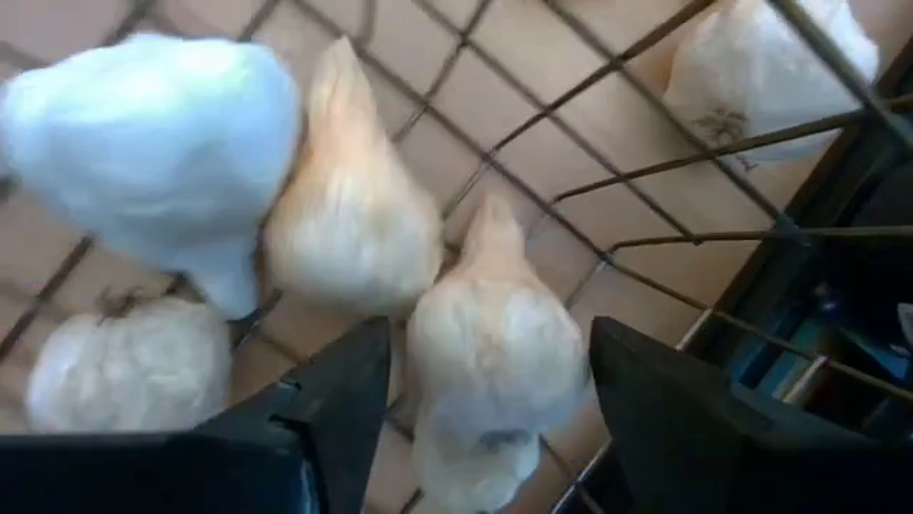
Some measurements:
left/right shift for the garlic bulb seen at [491, 356] (cm; positive means right) ... -0.4
range to the garlic bulb seen at [491, 356] (cm) ... 9.0
